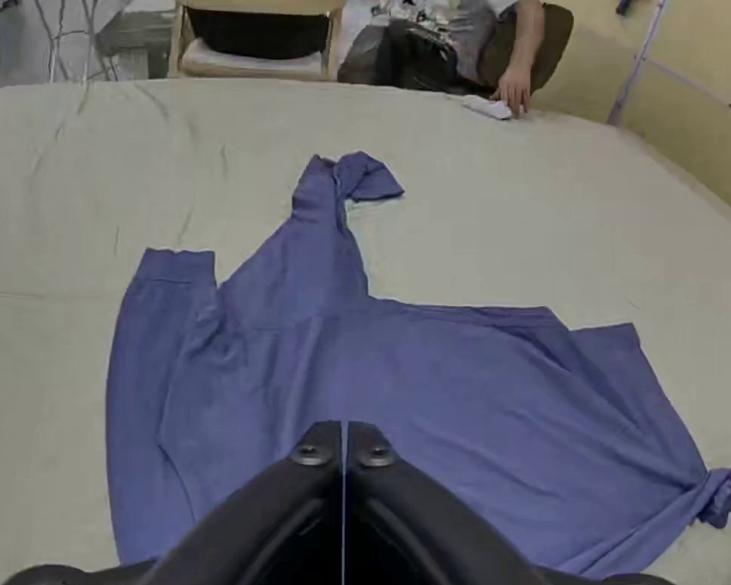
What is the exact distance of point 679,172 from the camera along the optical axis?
3.524ft

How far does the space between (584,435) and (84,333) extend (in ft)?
1.618

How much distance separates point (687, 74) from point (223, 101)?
1.758 m

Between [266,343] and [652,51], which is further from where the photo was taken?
[652,51]

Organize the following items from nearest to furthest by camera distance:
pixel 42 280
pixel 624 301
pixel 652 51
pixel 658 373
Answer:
pixel 42 280, pixel 658 373, pixel 624 301, pixel 652 51

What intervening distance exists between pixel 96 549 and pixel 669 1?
230.1 centimetres

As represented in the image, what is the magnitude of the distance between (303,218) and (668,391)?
51.1 centimetres

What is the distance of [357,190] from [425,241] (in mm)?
131

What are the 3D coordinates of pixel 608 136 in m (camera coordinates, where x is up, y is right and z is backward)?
(0.460, 0.760, -1.137)

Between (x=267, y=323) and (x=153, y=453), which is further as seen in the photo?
(x=267, y=323)

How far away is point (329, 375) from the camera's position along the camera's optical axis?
1.272ft

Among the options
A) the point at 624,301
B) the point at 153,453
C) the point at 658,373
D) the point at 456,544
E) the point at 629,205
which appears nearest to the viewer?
the point at 456,544

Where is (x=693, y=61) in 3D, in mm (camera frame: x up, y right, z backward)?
(876, 1352, -1232)

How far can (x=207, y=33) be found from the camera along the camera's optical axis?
1067 mm

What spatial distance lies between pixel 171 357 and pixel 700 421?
1.939ft

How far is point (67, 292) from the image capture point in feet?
1.257

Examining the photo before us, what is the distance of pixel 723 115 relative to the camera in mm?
1165

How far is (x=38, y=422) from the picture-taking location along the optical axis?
28.5 cm

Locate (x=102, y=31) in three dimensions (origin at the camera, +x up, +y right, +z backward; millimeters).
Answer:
(1088, -1138, -1376)

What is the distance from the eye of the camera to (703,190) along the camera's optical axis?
3.325 feet

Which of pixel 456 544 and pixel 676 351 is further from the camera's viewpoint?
pixel 676 351

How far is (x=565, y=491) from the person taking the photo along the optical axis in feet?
1.103

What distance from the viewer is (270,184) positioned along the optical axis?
1.934ft
